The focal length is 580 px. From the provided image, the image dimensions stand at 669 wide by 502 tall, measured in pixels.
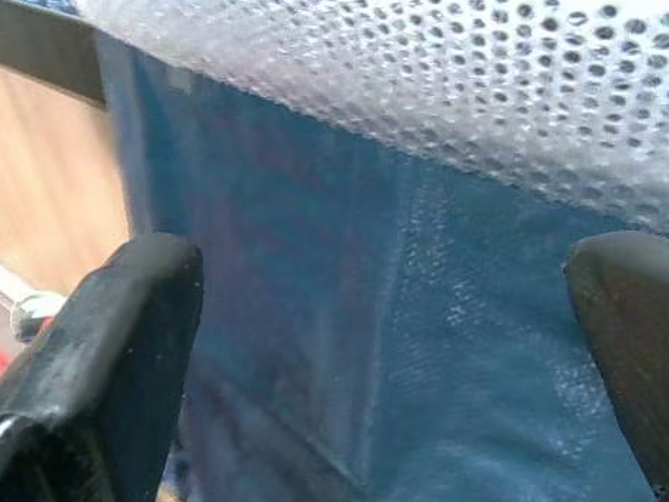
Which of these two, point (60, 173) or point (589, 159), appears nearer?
point (589, 159)

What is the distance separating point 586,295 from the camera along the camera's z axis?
9.4 centimetres

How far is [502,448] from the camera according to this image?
220 millimetres

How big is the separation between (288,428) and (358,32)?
21.7 cm

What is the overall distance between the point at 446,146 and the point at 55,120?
0.606m

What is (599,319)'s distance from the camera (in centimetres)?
9.1

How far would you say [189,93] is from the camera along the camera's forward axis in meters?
0.260

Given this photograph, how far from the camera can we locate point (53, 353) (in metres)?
0.058

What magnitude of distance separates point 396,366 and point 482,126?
0.107 m

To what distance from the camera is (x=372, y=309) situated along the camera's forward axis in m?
0.234

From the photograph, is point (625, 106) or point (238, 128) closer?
point (625, 106)

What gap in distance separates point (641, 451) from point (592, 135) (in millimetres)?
96

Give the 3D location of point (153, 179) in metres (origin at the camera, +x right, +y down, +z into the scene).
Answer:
(-0.100, -0.040, 0.316)

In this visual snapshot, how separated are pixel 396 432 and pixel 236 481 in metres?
0.174

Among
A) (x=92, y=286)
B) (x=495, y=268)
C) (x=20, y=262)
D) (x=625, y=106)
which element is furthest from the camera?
(x=20, y=262)

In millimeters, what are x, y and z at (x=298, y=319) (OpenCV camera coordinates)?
(-17, 33, 273)

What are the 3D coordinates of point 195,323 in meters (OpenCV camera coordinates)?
(-0.022, 0.012, 0.091)

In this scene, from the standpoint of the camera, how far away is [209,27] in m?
0.219

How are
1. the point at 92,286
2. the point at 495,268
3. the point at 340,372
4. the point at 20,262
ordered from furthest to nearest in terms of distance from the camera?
the point at 20,262, the point at 340,372, the point at 495,268, the point at 92,286

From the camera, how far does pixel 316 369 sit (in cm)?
27.5

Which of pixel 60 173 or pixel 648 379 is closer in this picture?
pixel 648 379

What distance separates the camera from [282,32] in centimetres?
19.7

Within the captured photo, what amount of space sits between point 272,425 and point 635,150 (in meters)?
0.244
